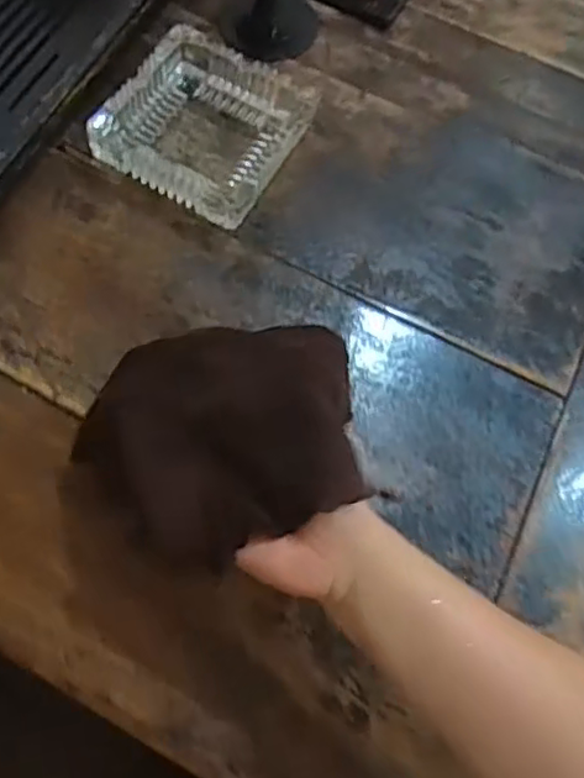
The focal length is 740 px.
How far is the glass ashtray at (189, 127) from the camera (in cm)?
64.2
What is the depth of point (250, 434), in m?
0.410
